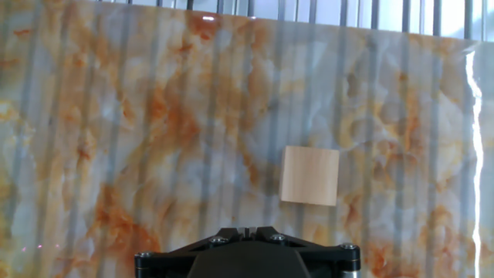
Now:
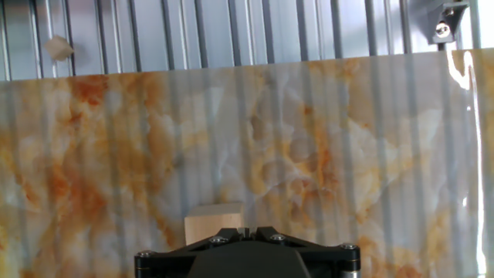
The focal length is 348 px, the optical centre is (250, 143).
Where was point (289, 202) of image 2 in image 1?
[374, 161]
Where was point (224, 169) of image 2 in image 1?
[315, 119]
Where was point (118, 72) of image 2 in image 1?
[232, 13]
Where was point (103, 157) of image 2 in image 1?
[204, 88]
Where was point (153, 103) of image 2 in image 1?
[259, 47]
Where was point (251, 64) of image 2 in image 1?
[355, 26]
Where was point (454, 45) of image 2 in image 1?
out of view
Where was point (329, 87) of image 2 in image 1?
[426, 60]
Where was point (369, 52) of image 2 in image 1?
[464, 35]
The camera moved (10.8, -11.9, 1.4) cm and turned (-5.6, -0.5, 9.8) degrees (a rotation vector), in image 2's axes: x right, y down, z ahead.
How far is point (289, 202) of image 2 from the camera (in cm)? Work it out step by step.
In image 1: (374, 161)
Lens distortion: small
Corrected for the turn = (374, 161) rotated by (5.6, 0.5, -9.8) degrees = (376, 105)
Disparity in y = 105 - 202 = -97 px
Pixels from centre = 105 - 143 = -38 px
Depth = (focal length * move down - pixels from centre * move ahead) / disparity = (348 * (-11.9) - (-38) * 1.4) / (-97) = (-4141.2 - (-53.2)) / (-97) = -4088 / (-97) = 42.1 cm
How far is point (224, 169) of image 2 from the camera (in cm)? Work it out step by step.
In image 1: (315, 119)
Lens distortion: small
Corrected for the turn = (315, 119) rotated by (5.6, 0.5, -9.8) degrees = (311, 73)
Disparity in y = 73 - 169 = -96 px
Pixels from centre = 73 - 143 = -70 px
Depth = (focal length * move down - pixels from centre * move ahead) / disparity = (348 * (-11.9) - (-70) * 1.4) / (-96) = (-4141.2 - (-98)) / (-96) = -4043.2 / (-96) = 42.1 cm
